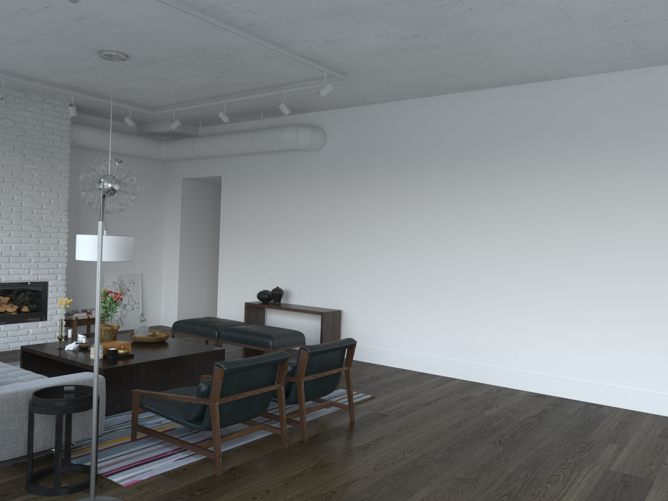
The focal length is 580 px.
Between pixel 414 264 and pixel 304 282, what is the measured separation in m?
1.69

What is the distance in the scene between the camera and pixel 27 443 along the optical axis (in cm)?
334

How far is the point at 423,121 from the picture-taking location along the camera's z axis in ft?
22.3

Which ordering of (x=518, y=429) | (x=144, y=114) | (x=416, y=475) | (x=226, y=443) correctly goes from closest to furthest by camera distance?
(x=416, y=475), (x=226, y=443), (x=518, y=429), (x=144, y=114)

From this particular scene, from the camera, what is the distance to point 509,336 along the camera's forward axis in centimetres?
617

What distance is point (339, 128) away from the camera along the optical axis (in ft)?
24.7

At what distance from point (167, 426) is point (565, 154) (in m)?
4.53

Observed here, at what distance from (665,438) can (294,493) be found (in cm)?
315

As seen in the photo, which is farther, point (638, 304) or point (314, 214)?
point (314, 214)

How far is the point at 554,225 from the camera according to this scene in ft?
19.4

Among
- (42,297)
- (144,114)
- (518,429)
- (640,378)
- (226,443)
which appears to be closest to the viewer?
(226,443)

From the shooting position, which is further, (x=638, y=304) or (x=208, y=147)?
(x=208, y=147)

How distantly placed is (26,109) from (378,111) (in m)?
4.39

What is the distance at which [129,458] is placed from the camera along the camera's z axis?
3783mm

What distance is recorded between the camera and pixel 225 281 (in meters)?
8.76

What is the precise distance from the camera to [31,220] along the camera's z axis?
7324mm

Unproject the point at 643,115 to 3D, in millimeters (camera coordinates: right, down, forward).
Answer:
(2908, -1266, 5435)

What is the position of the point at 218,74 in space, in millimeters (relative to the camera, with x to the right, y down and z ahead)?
(-1231, -1876, 6150)

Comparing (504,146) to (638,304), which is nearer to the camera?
(638,304)

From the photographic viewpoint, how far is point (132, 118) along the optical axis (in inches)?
340

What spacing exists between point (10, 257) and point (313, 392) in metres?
4.74

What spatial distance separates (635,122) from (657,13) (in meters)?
1.46

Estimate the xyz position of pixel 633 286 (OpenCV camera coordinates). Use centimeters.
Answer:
(283, 34, 547)
